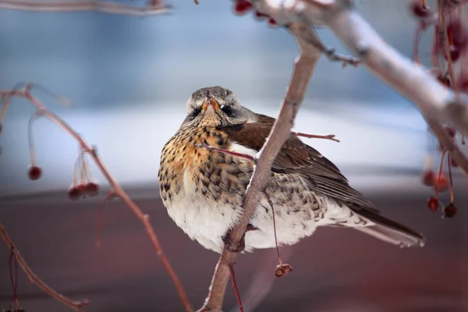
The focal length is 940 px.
### Depth to the bird, please.
Roughly 68.1 cm from the viewpoint.

### Edge to edge, how wide is the bird?
I'd put it at 9.9 cm.

### Guess the length of the berry cluster at pixel (441, 181).
6.2 cm.

